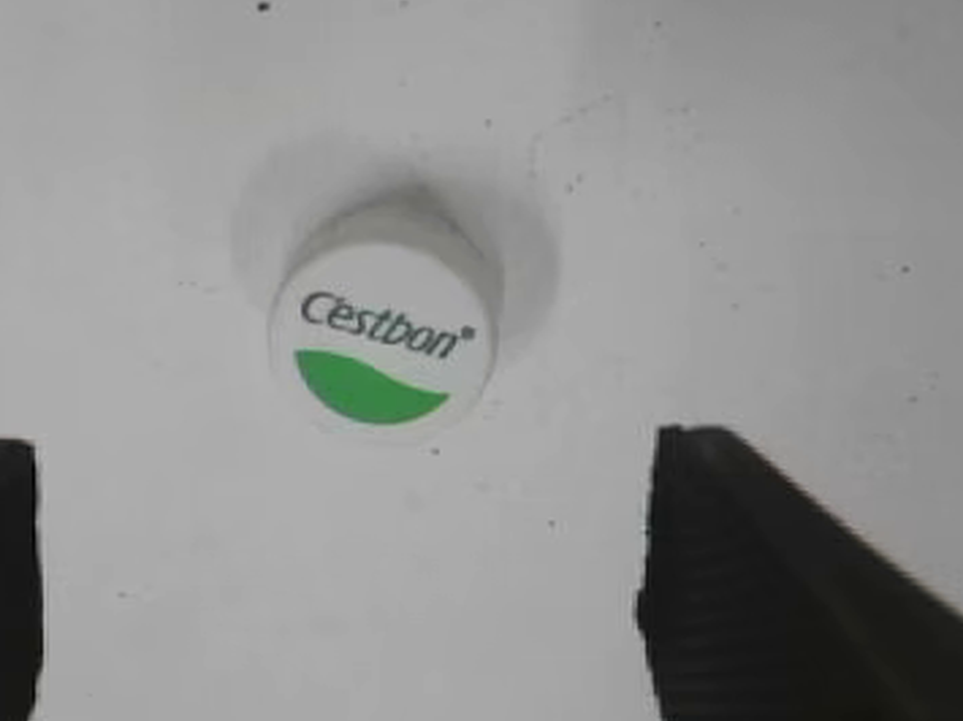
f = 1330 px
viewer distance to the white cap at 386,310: 182 millimetres
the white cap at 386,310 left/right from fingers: 7 millimetres to the right
